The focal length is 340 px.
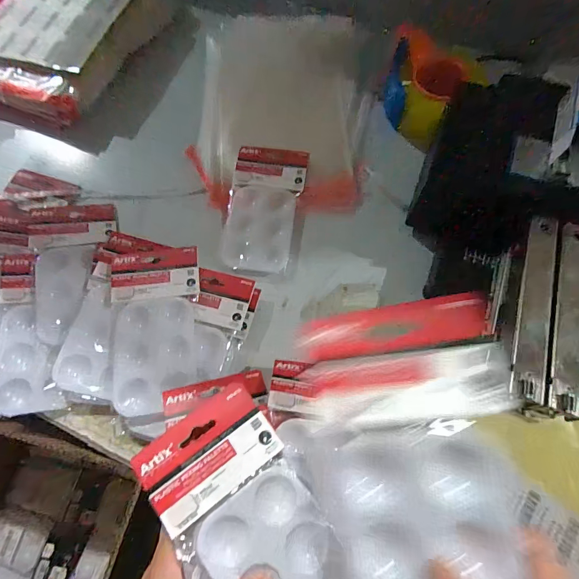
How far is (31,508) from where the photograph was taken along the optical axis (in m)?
0.679

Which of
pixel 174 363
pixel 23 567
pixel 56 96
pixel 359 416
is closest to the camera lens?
pixel 359 416

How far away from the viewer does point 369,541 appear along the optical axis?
185mm

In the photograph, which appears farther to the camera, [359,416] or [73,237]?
[73,237]

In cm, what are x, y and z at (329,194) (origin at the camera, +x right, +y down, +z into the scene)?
(5.5, -13.0, 47.1)

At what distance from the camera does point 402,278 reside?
1.397ft

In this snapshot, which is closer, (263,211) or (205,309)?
(205,309)

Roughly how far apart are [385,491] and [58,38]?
71.4 cm

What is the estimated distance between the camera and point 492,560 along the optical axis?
6.71 inches

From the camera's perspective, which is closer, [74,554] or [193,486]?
[193,486]

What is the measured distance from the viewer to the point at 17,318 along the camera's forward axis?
400 millimetres

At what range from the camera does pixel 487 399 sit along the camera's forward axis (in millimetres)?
173

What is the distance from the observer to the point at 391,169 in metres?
0.475

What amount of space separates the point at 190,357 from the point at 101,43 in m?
0.497

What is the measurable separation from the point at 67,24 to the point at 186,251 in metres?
0.432

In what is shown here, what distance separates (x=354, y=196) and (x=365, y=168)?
0.160 feet

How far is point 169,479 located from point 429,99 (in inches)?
20.91

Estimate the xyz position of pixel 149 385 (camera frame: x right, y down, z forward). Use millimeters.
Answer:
(-149, 102, 364)

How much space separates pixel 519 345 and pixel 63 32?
731 mm

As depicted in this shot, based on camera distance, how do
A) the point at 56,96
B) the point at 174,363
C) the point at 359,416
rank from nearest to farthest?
the point at 359,416, the point at 174,363, the point at 56,96

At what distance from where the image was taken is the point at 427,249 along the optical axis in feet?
1.399

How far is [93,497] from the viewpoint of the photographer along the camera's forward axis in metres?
0.713

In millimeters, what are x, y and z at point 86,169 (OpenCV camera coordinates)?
(-298, -177, 503)
